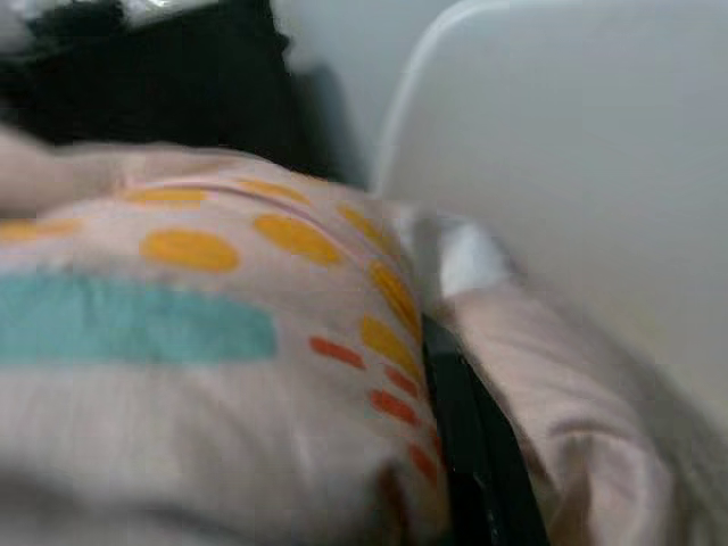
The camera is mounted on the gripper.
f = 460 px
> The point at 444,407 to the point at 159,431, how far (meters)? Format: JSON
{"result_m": 0.042}
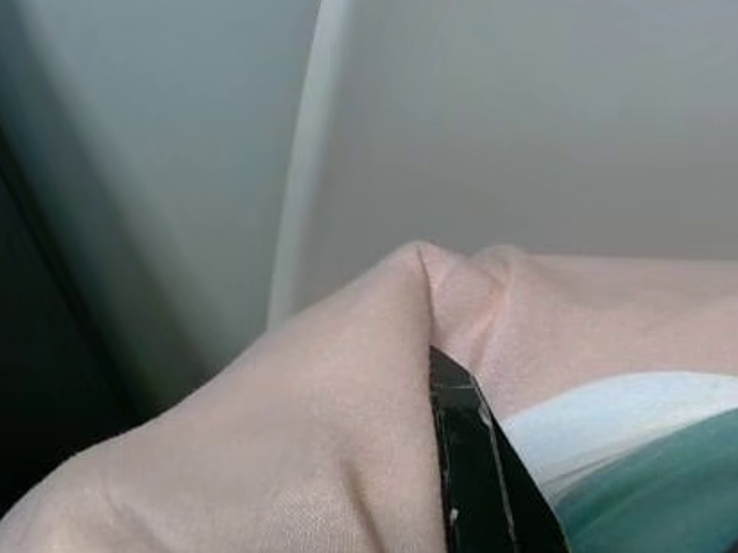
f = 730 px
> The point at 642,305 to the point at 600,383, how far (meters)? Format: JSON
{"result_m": 0.020}
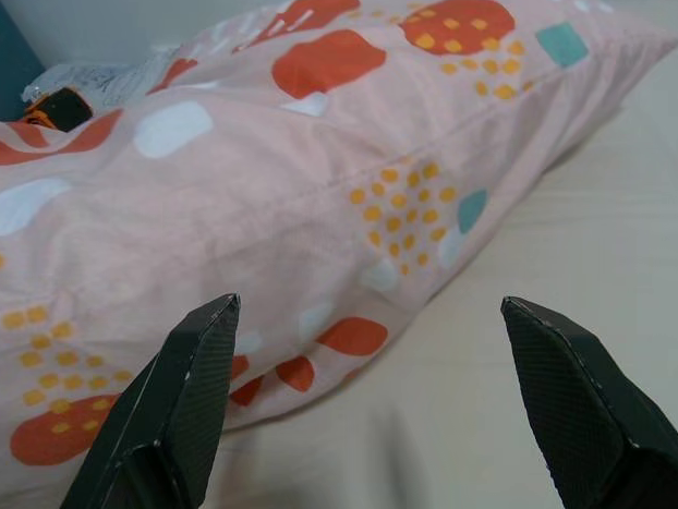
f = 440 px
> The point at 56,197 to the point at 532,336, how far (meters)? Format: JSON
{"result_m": 0.155}
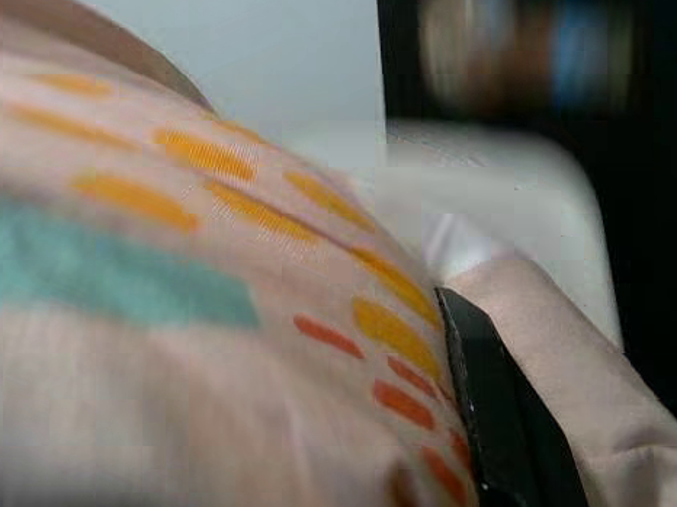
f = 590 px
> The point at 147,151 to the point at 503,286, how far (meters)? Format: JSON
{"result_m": 0.070}
